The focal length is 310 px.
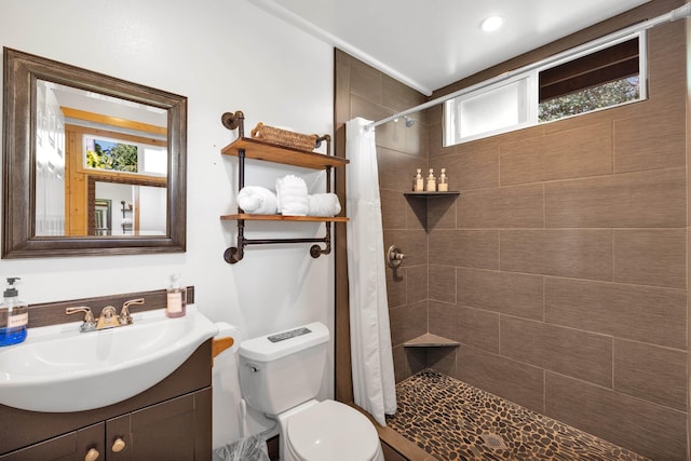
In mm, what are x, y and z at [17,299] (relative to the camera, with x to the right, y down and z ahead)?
(-1086, 229, 1026)

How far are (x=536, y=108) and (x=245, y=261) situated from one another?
202cm

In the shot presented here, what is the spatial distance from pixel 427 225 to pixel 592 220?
1.07 metres

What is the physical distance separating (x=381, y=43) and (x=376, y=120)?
46cm

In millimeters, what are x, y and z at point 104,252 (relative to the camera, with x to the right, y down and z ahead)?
(-923, 83, 1186)

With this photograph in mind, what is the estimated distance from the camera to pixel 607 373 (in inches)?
66.9

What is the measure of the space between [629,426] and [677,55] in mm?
1885

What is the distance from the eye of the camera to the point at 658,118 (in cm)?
155

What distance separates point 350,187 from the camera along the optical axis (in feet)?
6.11

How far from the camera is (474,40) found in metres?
1.90

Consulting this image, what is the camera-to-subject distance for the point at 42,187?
108 centimetres

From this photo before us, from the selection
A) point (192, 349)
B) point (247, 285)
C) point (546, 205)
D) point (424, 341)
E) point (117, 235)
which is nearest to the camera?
point (192, 349)

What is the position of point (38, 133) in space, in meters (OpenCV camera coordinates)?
(-1.07, -0.34, 1.07)

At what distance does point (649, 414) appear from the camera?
157 cm

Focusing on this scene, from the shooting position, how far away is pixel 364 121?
1.87 m

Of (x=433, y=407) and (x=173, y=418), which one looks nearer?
(x=173, y=418)

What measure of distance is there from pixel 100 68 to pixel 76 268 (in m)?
0.76

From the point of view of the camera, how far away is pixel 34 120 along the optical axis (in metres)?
1.06

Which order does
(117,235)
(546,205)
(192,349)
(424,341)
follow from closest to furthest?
(192,349) < (117,235) < (546,205) < (424,341)

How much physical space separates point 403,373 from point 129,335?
1862mm

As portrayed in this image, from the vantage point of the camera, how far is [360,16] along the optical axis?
169cm

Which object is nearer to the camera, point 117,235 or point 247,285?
point 117,235

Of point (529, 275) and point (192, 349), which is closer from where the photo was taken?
point (192, 349)
